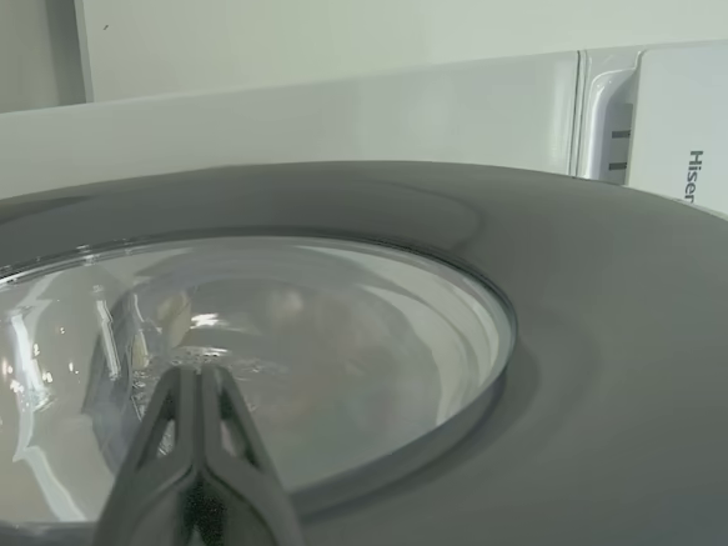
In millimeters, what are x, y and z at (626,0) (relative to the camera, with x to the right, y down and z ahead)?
(382, -409, 1046)

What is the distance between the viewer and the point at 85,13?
0.969 meters

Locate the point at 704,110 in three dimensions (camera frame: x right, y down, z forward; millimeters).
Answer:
(226, -111, 488)

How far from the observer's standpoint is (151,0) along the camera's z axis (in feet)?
3.203

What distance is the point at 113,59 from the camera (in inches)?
39.08

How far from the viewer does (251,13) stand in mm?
997

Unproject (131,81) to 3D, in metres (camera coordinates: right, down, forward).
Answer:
(-0.396, -0.337, 1.005)

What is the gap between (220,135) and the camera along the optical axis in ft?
1.521

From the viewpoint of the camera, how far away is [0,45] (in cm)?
84.8

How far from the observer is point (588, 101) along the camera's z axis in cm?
46.3

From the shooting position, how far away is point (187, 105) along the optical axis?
0.456 m

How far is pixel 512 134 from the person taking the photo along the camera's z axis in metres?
0.457
